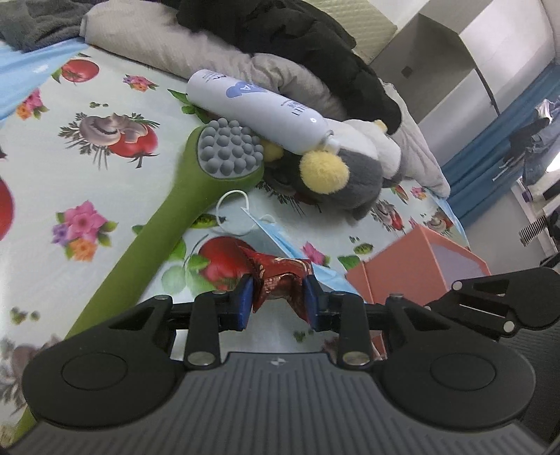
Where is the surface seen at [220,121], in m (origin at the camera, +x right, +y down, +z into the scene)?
(-0.069, -0.115, 0.289)

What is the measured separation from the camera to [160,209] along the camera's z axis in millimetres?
211

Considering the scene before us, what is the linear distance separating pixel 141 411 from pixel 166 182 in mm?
250

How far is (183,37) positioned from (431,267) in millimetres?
532

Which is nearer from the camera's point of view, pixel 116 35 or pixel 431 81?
pixel 116 35

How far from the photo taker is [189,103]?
0.355 m

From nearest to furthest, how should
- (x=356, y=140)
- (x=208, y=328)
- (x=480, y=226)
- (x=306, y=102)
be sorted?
(x=208, y=328) < (x=356, y=140) < (x=306, y=102) < (x=480, y=226)

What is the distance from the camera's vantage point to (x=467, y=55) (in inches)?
47.74

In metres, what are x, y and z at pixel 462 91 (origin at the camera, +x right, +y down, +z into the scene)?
(1.390, -0.974, 1.444)

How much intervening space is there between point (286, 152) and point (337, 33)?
61.6cm

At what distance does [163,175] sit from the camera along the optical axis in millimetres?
260

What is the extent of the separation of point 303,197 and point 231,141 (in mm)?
141

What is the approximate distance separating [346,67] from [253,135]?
294mm

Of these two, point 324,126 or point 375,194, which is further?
point 375,194

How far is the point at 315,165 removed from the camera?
281 mm

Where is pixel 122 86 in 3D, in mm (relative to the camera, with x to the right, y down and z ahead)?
(-224, -190, 288)

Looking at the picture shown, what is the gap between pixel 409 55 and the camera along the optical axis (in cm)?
162.2

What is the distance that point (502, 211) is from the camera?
5.731 ft

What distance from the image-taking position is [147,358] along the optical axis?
55 mm

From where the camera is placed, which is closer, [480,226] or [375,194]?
[375,194]

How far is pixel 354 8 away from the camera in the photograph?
1.286m

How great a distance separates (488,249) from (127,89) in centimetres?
266.8

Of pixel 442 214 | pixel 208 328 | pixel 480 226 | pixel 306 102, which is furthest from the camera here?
pixel 480 226
